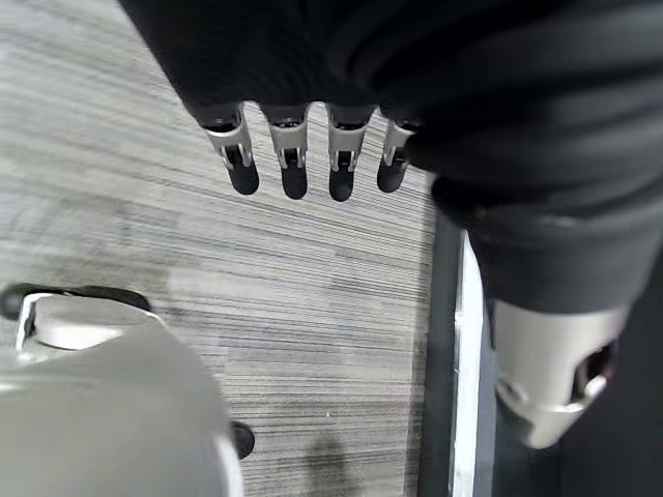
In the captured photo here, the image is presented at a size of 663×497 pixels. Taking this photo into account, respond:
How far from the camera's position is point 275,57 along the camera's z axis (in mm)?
63

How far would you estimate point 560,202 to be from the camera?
0.170 feet

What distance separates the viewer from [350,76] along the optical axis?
6.1 cm

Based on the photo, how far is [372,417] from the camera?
697mm

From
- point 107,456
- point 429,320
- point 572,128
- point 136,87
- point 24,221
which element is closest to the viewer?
point 572,128

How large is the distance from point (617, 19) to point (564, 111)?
0.038ft

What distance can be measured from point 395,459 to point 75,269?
0.709 meters

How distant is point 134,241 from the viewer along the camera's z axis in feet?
1.759

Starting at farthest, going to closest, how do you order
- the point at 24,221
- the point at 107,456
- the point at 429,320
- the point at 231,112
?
1. the point at 429,320
2. the point at 24,221
3. the point at 107,456
4. the point at 231,112

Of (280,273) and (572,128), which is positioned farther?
(280,273)

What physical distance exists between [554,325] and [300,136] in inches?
4.88

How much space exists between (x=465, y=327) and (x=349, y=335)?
23.2 centimetres

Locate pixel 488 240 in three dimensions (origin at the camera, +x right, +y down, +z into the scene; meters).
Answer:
(0.029, -0.005, 0.062)

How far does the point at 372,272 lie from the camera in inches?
28.36

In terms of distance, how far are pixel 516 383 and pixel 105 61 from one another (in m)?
0.726

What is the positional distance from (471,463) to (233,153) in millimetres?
685

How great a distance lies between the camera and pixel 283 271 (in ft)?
2.086

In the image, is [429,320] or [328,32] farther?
[429,320]

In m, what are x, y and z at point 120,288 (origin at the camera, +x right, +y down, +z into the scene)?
(-0.351, 0.035, 0.525)

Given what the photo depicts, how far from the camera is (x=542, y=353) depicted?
7.3 cm

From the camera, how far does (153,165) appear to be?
1.818ft

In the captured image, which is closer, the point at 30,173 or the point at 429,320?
the point at 30,173

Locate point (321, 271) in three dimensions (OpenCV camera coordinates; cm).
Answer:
(-3.5, 1.1, 67.0)
